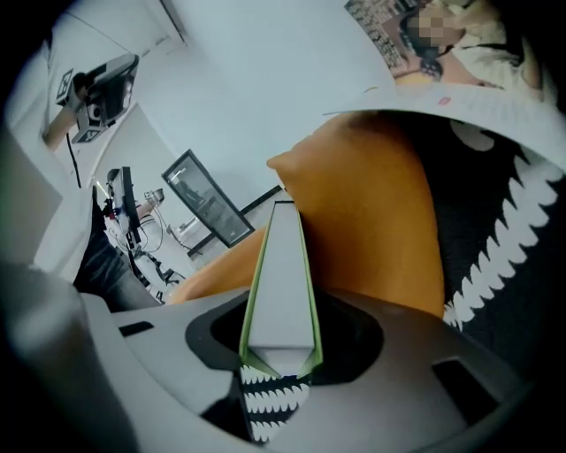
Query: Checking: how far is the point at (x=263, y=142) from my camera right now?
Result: Approximately 1.54 m.
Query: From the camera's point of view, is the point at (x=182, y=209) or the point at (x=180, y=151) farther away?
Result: The point at (x=182, y=209).
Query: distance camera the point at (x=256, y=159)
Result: Approximately 1.64 m.
